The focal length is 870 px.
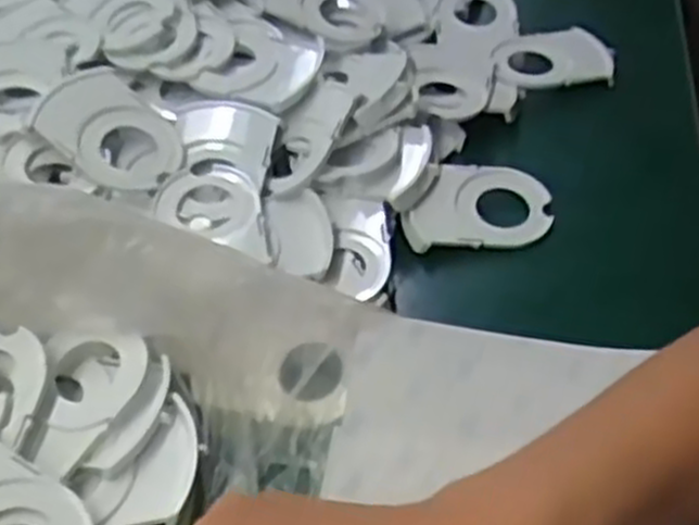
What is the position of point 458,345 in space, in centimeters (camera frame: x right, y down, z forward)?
(4.9, 3.7, 38.5)

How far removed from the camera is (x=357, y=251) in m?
0.44

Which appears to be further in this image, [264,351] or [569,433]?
[264,351]

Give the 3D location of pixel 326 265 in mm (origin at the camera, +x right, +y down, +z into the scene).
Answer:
(-11, 2, 427)

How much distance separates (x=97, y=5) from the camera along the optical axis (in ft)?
1.71

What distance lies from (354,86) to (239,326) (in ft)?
0.55

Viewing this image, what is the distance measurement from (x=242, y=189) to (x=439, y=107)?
0.454 feet

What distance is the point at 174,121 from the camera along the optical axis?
0.48m

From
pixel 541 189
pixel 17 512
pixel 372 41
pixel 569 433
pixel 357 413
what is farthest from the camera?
pixel 372 41

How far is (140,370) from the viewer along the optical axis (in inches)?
14.92

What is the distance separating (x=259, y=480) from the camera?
0.36 m

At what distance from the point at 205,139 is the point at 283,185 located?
1.96 inches

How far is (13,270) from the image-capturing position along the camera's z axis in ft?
1.18

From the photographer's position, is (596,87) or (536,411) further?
(596,87)

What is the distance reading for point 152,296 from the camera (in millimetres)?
374

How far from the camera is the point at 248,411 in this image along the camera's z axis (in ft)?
1.29

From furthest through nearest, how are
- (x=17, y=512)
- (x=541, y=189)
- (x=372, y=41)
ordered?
1. (x=372, y=41)
2. (x=541, y=189)
3. (x=17, y=512)

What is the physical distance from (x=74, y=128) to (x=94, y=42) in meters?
0.07

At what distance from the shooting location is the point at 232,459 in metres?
0.37

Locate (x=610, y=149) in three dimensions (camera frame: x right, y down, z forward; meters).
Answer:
(0.150, -0.065, 0.495)

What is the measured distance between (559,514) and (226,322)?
0.579ft

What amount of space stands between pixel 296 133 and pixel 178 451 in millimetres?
192

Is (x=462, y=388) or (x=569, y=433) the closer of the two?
(x=569, y=433)
